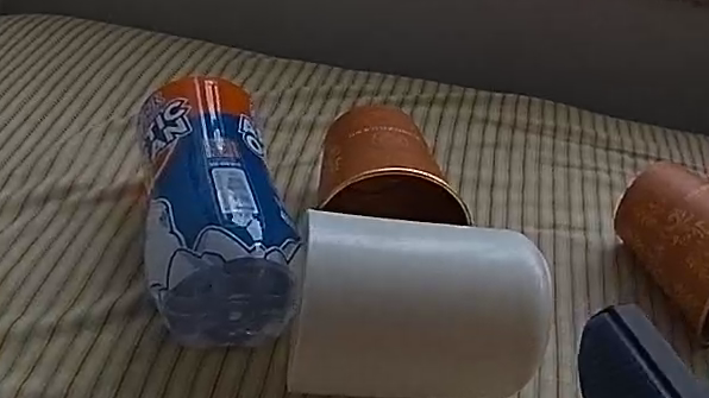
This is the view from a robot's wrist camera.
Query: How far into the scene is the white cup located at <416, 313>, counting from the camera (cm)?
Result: 24.6 centimetres.
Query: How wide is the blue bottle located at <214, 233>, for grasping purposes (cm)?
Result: 5.6 centimetres.
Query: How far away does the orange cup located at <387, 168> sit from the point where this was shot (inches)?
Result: 11.8 inches.
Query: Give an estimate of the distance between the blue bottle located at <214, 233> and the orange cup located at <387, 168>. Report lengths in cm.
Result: 7.8 centimetres.
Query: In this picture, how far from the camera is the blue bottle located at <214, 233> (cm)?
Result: 26.9 centimetres.
